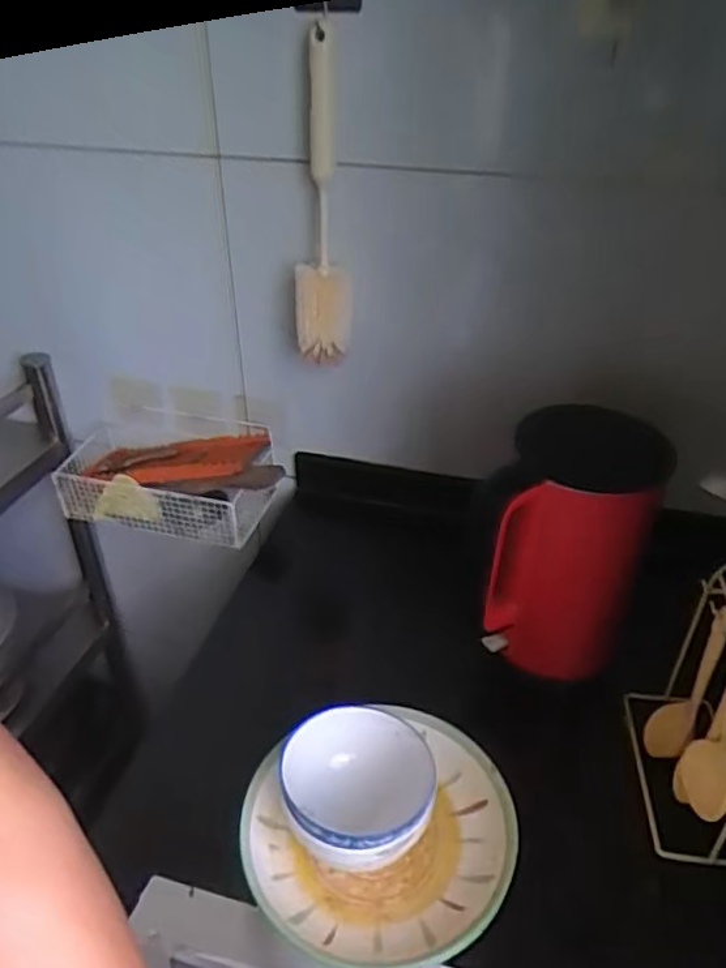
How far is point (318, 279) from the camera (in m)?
0.716
